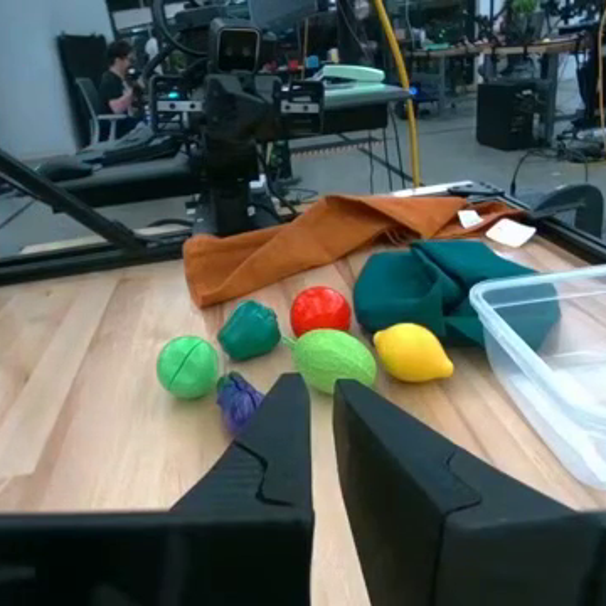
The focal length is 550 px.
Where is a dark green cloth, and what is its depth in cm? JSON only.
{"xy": [435, 297], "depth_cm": 42.4}
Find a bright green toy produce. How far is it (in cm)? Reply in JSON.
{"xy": [187, 364], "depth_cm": 41.9}
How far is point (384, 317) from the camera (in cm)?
46.6
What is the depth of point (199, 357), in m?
0.422
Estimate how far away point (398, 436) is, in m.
0.079
